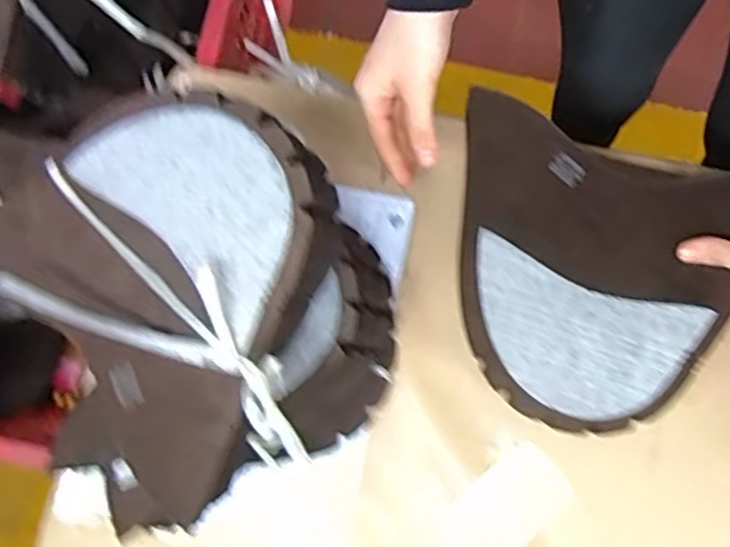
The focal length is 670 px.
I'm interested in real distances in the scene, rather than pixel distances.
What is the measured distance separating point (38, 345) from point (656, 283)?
627mm

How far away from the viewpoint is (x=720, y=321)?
438 millimetres

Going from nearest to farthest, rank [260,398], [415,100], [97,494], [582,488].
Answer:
[260,398] → [415,100] → [582,488] → [97,494]

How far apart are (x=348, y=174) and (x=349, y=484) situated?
0.834ft

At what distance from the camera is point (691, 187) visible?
0.462 m

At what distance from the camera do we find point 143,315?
0.425 meters

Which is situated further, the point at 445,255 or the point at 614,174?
the point at 445,255

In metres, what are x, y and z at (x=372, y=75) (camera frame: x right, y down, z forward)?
(0.006, -0.136, 0.462)

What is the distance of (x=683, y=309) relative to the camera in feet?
1.450

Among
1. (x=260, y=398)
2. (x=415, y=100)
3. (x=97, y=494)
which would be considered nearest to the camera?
(x=260, y=398)

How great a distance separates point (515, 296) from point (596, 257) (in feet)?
0.217

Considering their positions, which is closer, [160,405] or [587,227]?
[160,405]

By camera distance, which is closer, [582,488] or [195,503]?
[195,503]

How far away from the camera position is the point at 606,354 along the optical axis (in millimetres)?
440

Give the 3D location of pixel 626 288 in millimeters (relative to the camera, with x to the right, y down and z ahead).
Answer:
(184, 11, 452)

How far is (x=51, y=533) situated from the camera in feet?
1.822

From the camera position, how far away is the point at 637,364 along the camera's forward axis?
1.425 ft

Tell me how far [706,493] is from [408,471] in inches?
9.19

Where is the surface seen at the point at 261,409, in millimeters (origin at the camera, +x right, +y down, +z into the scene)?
(-60, 80, 401)

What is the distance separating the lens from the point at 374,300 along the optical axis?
502mm

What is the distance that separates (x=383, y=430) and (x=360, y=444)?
0.071ft

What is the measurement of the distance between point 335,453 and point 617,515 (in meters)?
0.225

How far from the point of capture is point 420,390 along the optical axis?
1.732 feet
